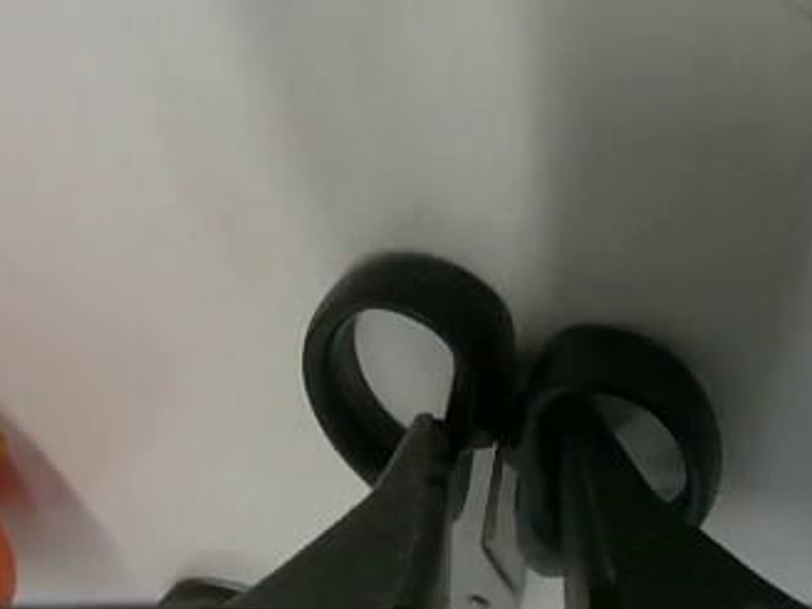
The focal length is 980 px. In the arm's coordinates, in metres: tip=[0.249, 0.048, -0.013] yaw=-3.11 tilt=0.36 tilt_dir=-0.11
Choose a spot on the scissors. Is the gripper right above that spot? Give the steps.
Scissors: pixel (503, 402)
Where the gripper would land: (511, 432)
Error right in the image ≈ -0.001 m
Error up in the image ≈ 0.008 m
Image right, in the arm's axes = (cos(yaw), sin(yaw)) = (cos(-3.11), sin(-3.11)) = (-1.000, -0.032)
Image up, in the arm's axes = (-sin(yaw), cos(yaw)) = (0.032, -1.000)
Move = error right × image right + error up × image up = -0.001 × (-1.000, -0.032) + 0.008 × (0.032, -1.000) = (0.001, -0.008) m
Goal = tip + move = (0.249, 0.048) + (0.001, -0.008) = (0.250, 0.040) m
Distance to move = √(0.001² + (-0.008)²) = 0.008 m
Lined up (within 0.02 m)? 0.008 < 0.02, so yes
